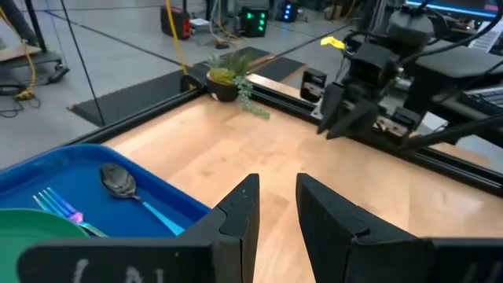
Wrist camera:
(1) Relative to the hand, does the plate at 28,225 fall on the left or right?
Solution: Left
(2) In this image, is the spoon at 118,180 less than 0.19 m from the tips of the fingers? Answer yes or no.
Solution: No
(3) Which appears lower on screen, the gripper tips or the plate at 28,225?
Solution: The plate at 28,225
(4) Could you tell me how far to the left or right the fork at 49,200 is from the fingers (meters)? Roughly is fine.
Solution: Left: 0.29 m
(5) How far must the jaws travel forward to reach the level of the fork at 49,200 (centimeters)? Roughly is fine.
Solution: 20 cm
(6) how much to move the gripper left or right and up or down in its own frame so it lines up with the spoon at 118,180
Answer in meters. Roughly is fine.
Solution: Left: 0.21 m and down: 0.13 m
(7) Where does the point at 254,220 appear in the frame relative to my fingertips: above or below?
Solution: Below
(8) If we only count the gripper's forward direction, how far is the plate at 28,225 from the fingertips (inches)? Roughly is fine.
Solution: 6 in
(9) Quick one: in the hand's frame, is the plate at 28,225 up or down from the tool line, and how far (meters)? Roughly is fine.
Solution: Down: 0.13 m
